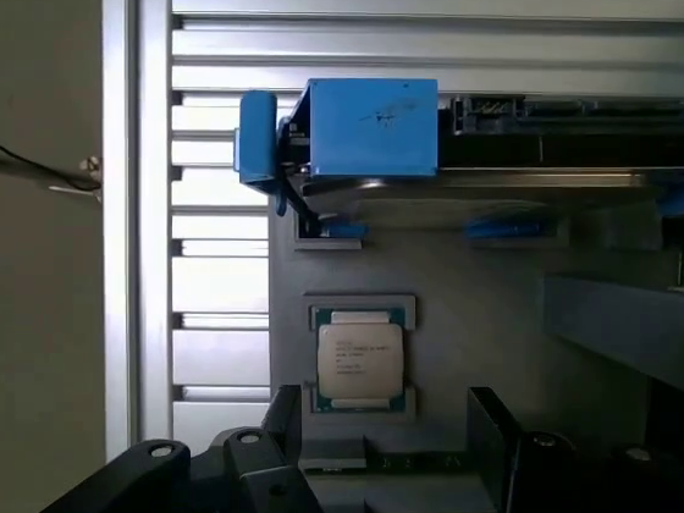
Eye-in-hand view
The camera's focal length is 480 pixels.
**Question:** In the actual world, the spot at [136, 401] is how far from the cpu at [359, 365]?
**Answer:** 125 mm

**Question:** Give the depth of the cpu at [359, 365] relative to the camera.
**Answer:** 236 mm

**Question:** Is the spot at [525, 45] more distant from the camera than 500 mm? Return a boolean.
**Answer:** false

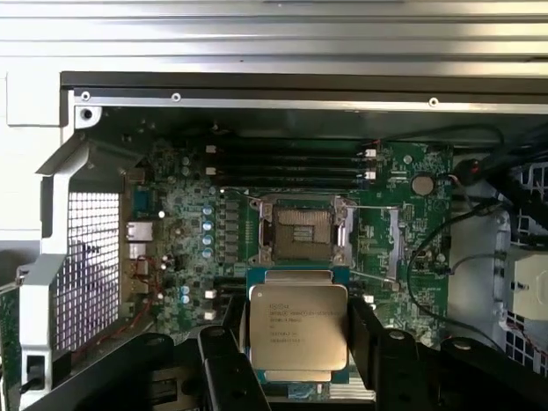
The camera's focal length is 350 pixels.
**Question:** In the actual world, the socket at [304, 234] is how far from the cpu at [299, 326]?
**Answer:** 205 mm

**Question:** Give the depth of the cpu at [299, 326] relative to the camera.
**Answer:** 130 mm

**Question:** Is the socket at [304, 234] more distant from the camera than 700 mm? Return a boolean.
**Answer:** false

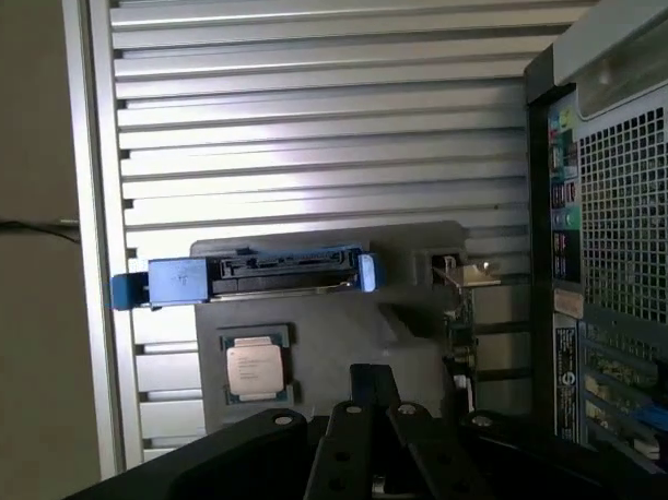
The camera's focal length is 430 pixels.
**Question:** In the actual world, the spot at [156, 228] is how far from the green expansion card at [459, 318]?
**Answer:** 242 mm

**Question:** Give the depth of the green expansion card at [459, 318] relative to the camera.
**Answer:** 289 mm

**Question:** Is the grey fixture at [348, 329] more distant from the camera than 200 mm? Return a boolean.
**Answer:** true

